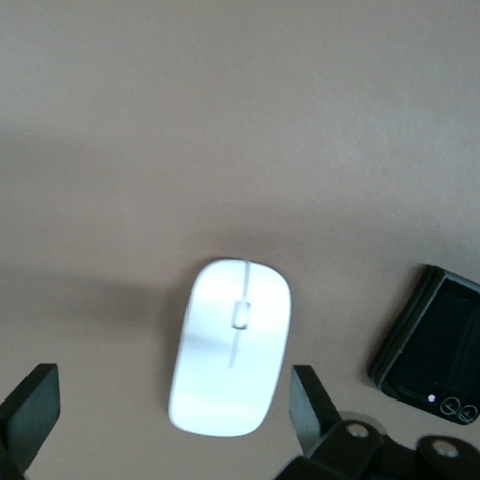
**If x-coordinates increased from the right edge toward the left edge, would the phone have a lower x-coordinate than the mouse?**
Yes.

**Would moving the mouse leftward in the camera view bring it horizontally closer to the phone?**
No.

